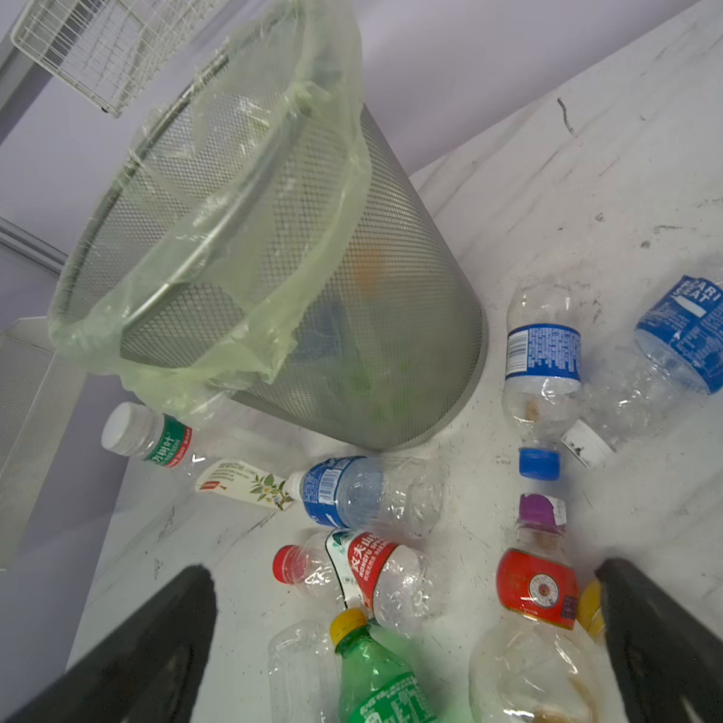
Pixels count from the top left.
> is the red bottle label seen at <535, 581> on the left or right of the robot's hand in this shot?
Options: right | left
right
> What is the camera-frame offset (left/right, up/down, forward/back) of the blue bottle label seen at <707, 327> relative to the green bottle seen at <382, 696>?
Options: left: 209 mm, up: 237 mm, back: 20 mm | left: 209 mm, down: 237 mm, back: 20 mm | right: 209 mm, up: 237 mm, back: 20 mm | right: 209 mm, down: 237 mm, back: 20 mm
right: 209 mm, up: 237 mm, back: 20 mm
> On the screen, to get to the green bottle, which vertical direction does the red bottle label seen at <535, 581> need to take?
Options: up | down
down
